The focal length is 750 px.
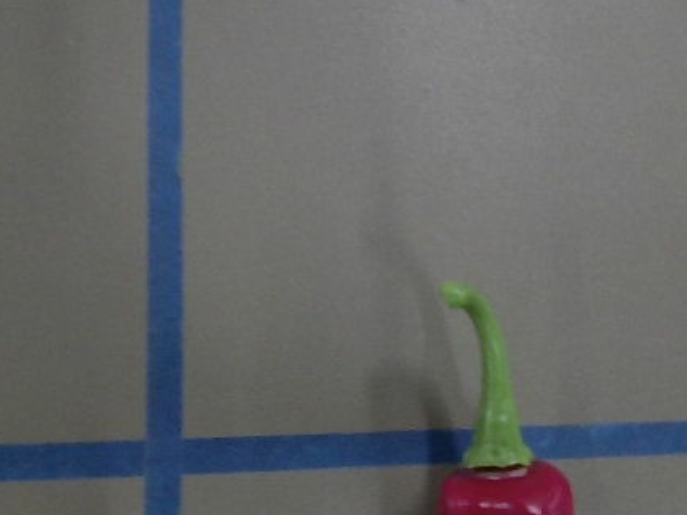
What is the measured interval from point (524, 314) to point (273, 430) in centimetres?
8.2

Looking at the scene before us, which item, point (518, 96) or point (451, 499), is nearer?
point (451, 499)

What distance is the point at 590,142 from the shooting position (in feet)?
0.771

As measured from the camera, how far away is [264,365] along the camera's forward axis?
21.6 cm

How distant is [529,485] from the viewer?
18.2 cm

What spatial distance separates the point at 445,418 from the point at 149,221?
0.104 metres

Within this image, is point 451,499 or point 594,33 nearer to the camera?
point 451,499

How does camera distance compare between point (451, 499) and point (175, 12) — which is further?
point (175, 12)

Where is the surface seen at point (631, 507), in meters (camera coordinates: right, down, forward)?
(0.086, 0.074, 0.218)

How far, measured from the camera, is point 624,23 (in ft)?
0.797

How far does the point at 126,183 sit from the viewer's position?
0.725 ft

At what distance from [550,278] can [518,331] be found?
19 mm

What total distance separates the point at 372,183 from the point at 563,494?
104 millimetres

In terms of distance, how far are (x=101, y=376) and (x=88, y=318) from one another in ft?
0.056

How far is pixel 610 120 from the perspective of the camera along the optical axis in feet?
0.777

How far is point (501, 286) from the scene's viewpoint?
0.225 meters

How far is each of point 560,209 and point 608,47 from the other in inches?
2.18

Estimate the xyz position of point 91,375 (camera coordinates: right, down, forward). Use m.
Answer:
(-0.071, 0.033, 0.211)

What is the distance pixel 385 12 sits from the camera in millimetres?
237

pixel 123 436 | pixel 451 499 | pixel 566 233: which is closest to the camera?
pixel 451 499

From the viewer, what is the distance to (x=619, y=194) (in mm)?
233

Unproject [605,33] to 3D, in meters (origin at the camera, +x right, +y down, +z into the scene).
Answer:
(0.083, -0.071, 0.242)

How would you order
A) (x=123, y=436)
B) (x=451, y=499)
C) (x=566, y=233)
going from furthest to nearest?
(x=566, y=233) > (x=123, y=436) > (x=451, y=499)
